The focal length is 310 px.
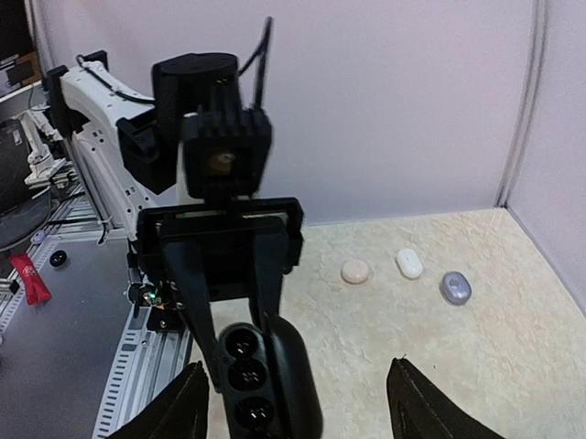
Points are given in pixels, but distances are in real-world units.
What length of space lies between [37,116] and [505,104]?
1.49 meters

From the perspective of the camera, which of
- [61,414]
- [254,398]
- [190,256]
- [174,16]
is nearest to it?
[254,398]

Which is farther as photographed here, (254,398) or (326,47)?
(326,47)

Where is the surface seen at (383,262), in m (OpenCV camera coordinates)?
(0.165, 0.081, 0.565)

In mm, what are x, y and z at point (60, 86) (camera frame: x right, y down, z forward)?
(-318, -180, 317)

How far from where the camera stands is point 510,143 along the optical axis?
0.61m

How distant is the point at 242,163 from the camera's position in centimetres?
12.7

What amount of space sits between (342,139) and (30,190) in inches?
80.16

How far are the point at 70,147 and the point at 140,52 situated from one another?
0.892 feet

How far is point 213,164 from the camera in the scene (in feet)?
0.41

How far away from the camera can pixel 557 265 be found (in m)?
0.49

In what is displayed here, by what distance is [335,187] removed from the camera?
26.55 inches

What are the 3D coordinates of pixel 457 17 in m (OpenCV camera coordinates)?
(0.309, -0.381, 0.452)

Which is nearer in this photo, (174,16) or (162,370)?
(162,370)

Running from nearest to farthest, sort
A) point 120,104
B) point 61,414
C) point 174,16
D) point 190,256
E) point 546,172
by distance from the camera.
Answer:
point 190,256 < point 120,104 < point 61,414 < point 174,16 < point 546,172

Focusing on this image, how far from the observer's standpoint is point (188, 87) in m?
0.19

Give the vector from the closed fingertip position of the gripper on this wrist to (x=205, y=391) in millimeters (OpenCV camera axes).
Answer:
(-32, 7, -1)

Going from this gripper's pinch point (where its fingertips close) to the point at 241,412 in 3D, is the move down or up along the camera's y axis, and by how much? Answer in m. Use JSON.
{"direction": "down", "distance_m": 0.027}

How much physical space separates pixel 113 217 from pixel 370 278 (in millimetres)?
624

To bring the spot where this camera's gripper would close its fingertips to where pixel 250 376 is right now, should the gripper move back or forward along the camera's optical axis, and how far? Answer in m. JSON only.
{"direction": "forward", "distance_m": 0.031}

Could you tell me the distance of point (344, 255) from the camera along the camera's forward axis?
0.58 meters

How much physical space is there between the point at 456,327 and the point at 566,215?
0.35 m

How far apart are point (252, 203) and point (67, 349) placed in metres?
0.52

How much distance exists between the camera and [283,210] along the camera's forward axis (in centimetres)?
19.1

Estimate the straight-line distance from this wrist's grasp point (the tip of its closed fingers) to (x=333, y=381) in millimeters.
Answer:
345

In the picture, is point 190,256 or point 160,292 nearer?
point 190,256

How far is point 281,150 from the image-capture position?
61.8 centimetres
